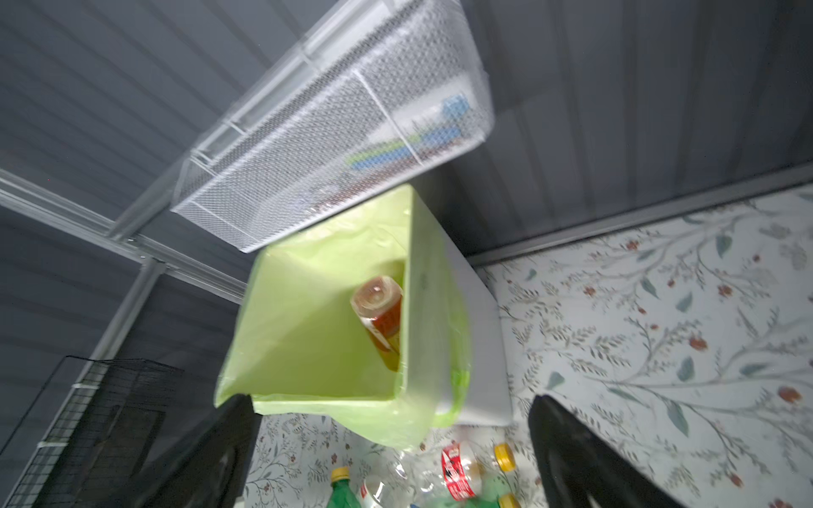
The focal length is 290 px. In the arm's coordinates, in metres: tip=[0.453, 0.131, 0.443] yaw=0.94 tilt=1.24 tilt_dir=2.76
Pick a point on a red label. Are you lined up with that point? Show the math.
Red label: pixel (455, 480)
Going straight down, the gripper lands at: (578, 474)
Offset right in the picture ~ -0.146 m
Offset up in the picture ~ -0.003 m
Picture right, in the arm's axes = (cos(yaw), sin(yaw)) = (cos(0.94), sin(0.94)) = (0.590, 0.808)
Picture up, in the arm's axes = (-sin(yaw), cos(yaw)) = (-0.808, 0.590)
Move = offset right * picture right + offset up * picture up = -0.146 * (0.590, 0.808) + (-0.003) * (-0.808, 0.590) = (-0.084, -0.120) m
Goal = tip + move = (0.453, 0.131) + (-0.084, -0.120) = (0.369, 0.011) m
Length of the move = sqrt((-0.084)**2 + (-0.120)**2) = 0.146 m
Lined up (within 0.02 m)? 0.146 >= 0.02, so no
